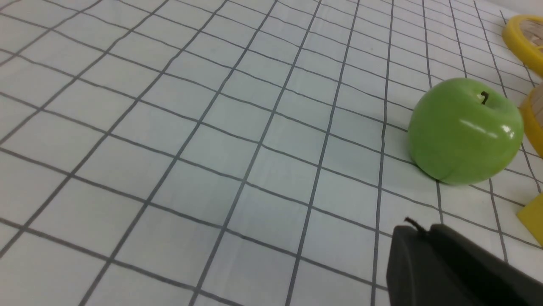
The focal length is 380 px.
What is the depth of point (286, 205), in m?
0.258
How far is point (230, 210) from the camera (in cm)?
24.4
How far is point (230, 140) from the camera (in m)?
0.284
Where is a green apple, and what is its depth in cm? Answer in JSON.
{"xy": [466, 126], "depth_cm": 27.1}
